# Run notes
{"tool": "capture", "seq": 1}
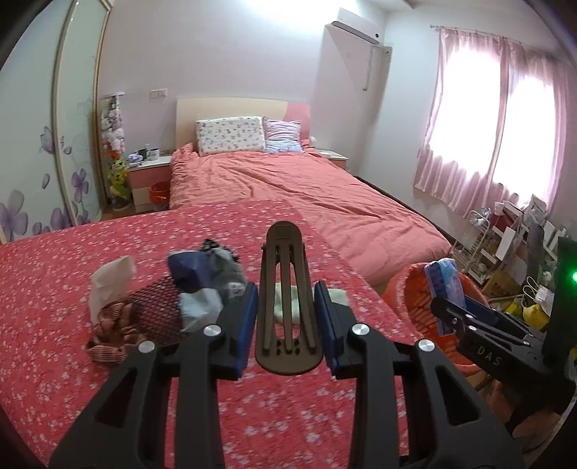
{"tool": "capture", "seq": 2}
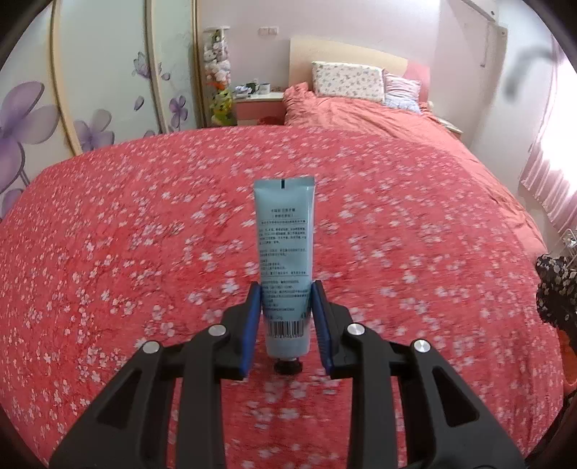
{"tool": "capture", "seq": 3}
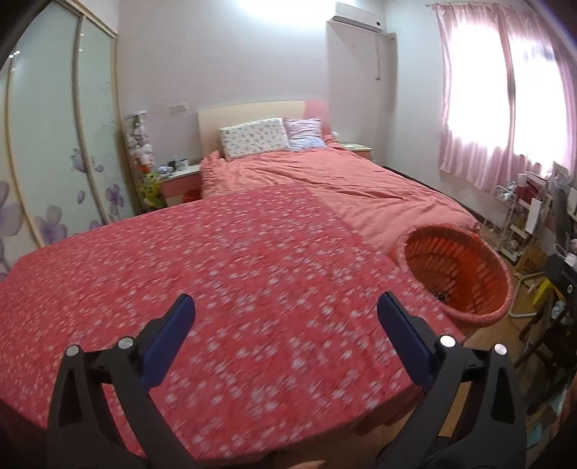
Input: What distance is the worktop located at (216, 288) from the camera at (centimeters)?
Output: About 29 cm
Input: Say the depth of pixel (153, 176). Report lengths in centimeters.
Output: About 183 cm
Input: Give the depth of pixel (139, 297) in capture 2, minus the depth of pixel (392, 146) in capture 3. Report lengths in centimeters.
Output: -262 cm
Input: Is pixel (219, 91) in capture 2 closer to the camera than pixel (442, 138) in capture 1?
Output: Yes
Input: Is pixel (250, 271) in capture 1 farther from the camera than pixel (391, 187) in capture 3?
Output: No
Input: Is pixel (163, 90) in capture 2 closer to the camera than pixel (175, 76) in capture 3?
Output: Yes
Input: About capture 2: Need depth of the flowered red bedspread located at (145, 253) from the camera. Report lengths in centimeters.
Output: About 17 cm
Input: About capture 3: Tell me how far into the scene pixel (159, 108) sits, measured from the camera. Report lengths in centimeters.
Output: About 167 cm
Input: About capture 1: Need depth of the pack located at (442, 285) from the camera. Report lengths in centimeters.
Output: About 17 cm
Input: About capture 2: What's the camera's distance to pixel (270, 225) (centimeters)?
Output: About 10 cm
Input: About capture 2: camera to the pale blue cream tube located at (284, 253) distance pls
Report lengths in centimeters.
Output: About 10 cm
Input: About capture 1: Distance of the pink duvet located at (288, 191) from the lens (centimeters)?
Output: About 132 cm
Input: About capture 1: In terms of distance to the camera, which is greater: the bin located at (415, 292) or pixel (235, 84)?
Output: Pixel (235, 84)
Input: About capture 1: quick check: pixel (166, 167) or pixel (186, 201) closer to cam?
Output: Pixel (186, 201)
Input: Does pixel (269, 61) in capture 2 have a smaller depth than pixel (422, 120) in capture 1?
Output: Yes
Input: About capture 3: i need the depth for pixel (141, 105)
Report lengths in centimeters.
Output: About 157 cm
